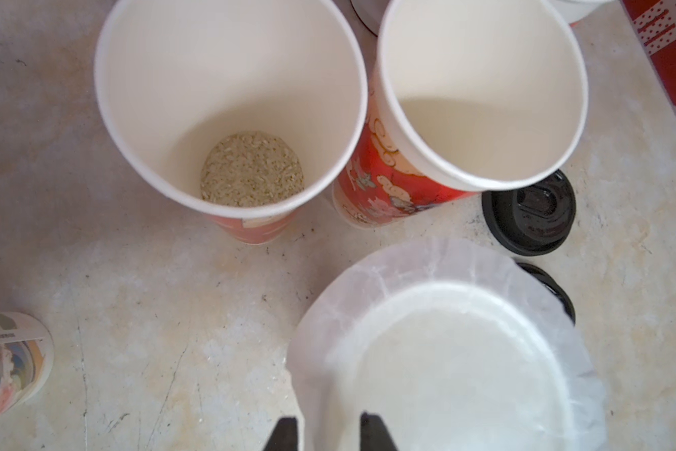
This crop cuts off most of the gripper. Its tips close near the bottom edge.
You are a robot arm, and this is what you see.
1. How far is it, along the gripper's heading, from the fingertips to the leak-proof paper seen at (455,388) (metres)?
0.017
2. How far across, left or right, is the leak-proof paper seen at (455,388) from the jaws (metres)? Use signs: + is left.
-0.042
